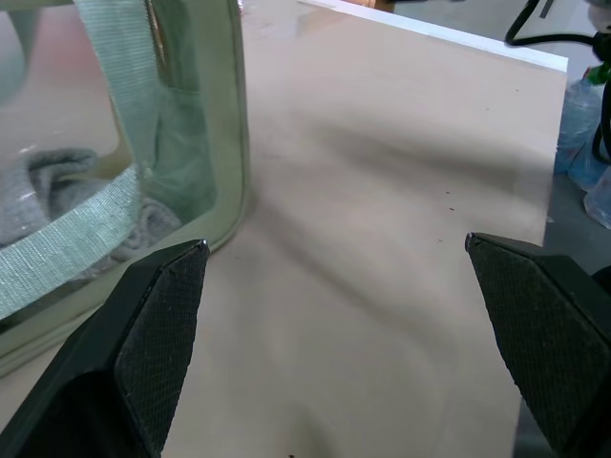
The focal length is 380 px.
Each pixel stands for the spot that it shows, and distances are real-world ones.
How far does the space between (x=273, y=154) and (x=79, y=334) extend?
24.7 cm

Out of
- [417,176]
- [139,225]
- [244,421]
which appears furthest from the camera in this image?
[417,176]

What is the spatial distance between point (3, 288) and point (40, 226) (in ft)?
0.093

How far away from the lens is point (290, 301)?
0.642 ft

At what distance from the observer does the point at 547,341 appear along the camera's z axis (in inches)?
2.73

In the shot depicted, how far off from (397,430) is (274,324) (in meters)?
0.071

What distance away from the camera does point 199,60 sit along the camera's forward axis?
0.163 meters

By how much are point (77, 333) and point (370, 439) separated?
12.7 centimetres

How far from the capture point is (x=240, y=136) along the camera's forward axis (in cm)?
19.8

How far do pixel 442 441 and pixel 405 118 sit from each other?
0.294m

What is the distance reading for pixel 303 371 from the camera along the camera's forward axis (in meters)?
0.167

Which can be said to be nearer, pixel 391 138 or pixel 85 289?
pixel 85 289

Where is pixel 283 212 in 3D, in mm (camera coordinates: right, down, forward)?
(-15, -11, 248)

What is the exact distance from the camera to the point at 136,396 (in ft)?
0.200

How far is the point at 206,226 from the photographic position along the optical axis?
20.6 cm

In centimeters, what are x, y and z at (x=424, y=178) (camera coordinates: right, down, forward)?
(9.2, -3.9, 29.4)

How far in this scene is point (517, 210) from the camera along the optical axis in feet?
0.908

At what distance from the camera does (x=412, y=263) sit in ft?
0.737

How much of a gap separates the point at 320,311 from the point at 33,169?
151 millimetres

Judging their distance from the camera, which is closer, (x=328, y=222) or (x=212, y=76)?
(x=212, y=76)

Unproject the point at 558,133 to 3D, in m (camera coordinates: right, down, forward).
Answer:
(0.258, -0.098, 0.383)

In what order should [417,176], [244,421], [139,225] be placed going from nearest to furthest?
[244,421]
[139,225]
[417,176]

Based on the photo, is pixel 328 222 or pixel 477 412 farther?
pixel 328 222
